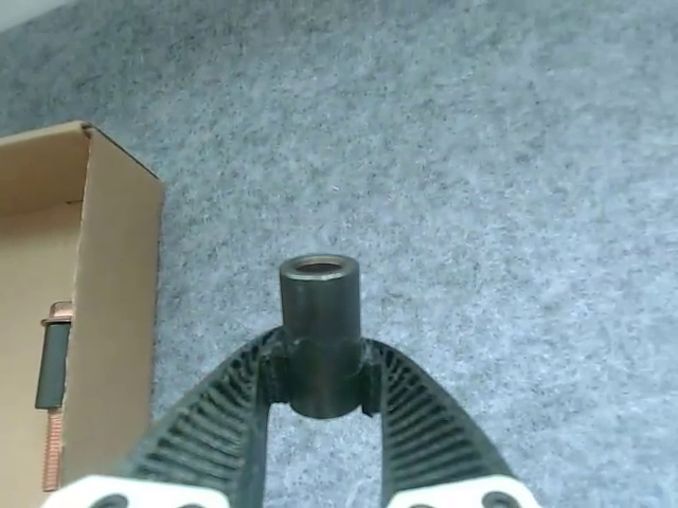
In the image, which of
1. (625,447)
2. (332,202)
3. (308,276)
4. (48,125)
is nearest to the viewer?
(308,276)

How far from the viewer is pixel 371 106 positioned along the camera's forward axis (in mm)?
223

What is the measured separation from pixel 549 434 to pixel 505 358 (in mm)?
28

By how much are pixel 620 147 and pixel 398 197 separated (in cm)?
8.9

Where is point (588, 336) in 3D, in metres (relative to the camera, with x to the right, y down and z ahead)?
(0.084, 0.029, 0.171)

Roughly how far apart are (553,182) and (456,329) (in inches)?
2.81

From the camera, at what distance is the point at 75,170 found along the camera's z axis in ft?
0.69

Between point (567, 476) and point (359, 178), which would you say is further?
point (359, 178)

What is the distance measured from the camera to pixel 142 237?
209 mm

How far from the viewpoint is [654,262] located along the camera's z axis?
17.4 centimetres

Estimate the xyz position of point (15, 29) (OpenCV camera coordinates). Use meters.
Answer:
(-0.214, -0.144, 0.302)

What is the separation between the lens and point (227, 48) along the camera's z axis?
0.26 meters

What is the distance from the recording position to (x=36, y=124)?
269 mm

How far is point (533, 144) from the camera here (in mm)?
199

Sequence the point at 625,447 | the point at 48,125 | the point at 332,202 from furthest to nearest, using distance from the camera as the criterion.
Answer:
the point at 48,125 > the point at 332,202 > the point at 625,447

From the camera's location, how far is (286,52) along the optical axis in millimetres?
245

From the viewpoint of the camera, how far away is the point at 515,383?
0.17m

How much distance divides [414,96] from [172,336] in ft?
0.50

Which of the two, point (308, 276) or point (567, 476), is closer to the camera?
point (308, 276)

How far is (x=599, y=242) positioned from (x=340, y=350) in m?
0.12

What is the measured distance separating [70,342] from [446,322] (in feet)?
0.43

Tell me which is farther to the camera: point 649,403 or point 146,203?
point 146,203

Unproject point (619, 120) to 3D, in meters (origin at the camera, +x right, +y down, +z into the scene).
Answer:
(0.109, -0.055, 0.194)
